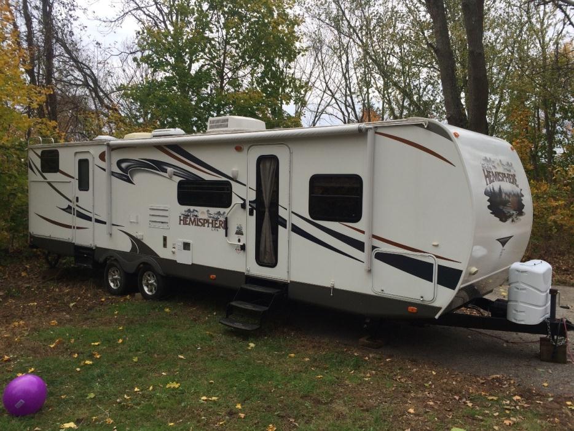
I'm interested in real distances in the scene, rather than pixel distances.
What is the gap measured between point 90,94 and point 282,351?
17.6 meters

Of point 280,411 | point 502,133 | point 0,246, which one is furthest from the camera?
point 502,133

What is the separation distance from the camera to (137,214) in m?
8.07

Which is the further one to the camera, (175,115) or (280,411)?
(175,115)

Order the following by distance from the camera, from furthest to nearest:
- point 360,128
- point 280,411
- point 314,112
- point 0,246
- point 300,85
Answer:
point 314,112, point 300,85, point 0,246, point 360,128, point 280,411

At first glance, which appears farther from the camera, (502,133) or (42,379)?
(502,133)

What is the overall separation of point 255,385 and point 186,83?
9936 mm

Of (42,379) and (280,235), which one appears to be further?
(280,235)

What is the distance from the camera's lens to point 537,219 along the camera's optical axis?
11.8 meters

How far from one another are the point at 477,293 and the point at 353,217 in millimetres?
1633

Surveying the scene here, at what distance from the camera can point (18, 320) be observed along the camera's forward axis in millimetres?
7152

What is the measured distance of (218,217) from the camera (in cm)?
696

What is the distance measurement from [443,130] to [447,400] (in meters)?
2.62

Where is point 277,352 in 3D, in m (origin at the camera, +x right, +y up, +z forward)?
(-0.11, -1.65, 5.76)

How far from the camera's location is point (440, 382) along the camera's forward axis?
15.9 feet

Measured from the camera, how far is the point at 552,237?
11961mm

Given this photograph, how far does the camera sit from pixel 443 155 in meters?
4.90

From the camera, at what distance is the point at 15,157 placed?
11.1m

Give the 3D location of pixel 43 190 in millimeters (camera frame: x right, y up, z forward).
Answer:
(-4990, 516, 9812)

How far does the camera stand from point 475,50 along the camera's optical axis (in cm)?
922

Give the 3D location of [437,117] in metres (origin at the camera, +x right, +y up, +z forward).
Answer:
(6.30, 4.08, 20.02)

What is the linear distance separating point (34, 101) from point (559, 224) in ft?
41.5

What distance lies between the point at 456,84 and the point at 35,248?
385 inches
